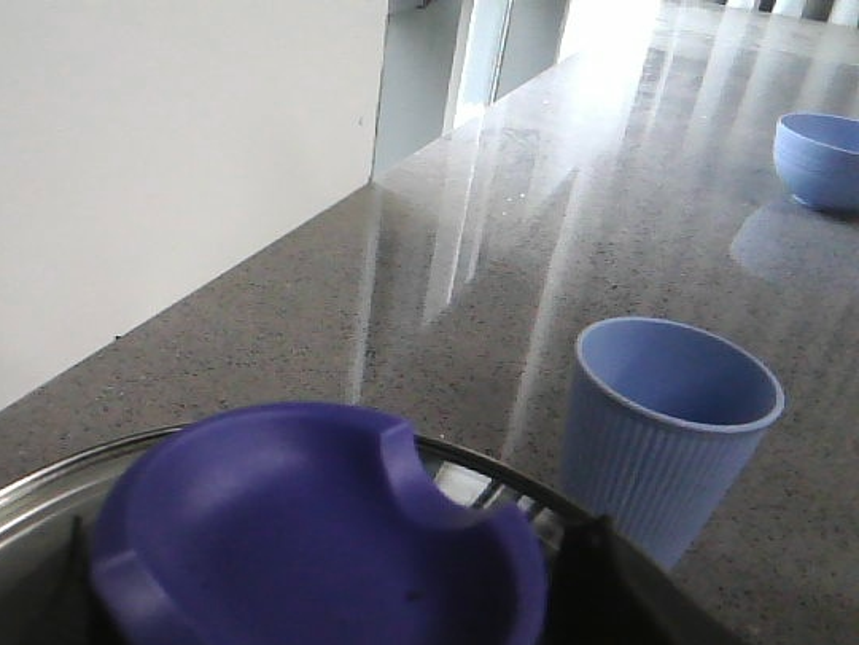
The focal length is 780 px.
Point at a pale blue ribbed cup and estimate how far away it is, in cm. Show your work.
Position in the image: (667, 422)
Edges: (575, 370), (735, 480)
Size in the image = √((735 − 575)² + (480 − 370)²) = 194 px
Real size ≈ 7.7 cm
Distance = focal length × real size ÷ size in the image = 780 × 7.7 ÷ 194 = 31.0 cm
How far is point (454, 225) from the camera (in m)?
0.677
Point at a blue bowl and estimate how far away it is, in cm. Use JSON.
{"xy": [820, 161], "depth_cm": 75.1}
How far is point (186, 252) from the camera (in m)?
0.520
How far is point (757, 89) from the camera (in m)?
1.203
